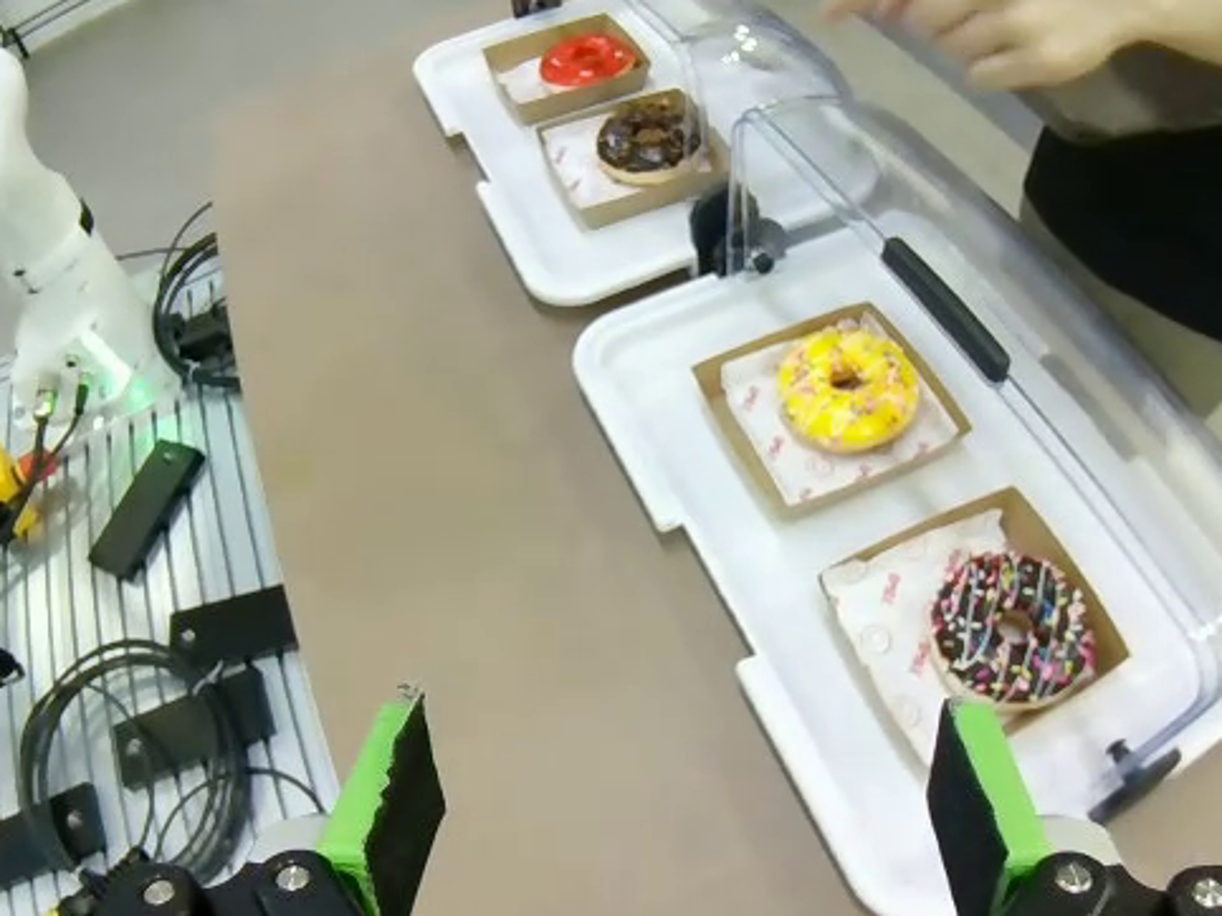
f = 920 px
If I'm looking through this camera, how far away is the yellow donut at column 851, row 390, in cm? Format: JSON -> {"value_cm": 58.7}
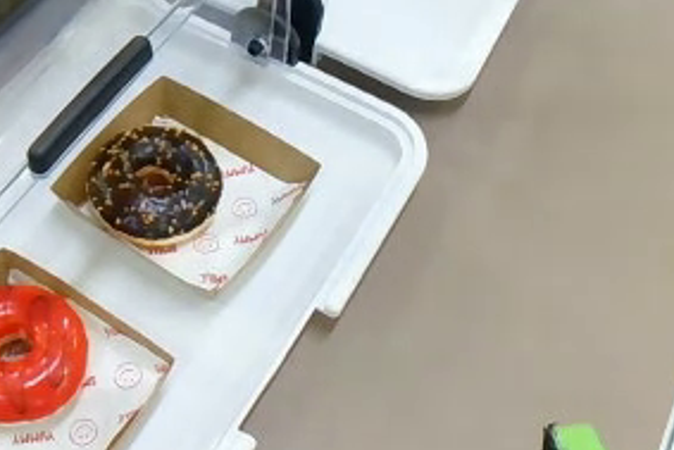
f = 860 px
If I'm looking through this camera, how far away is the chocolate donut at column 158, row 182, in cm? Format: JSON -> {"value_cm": 59.5}
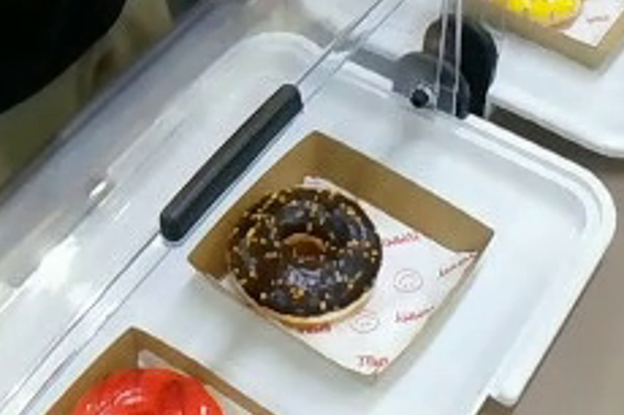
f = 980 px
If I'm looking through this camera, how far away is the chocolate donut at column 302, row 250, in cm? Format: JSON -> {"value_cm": 59.5}
